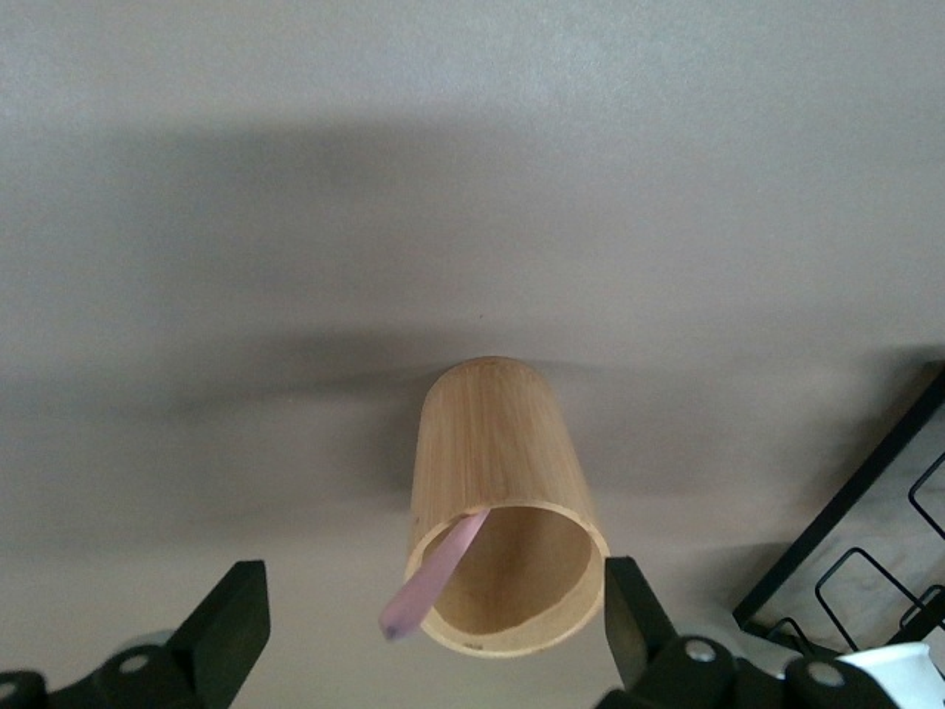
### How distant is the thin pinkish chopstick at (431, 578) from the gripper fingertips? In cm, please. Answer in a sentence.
Distance from the claw tips to the thin pinkish chopstick at (431, 578) is estimated at 1.4 centimetres.

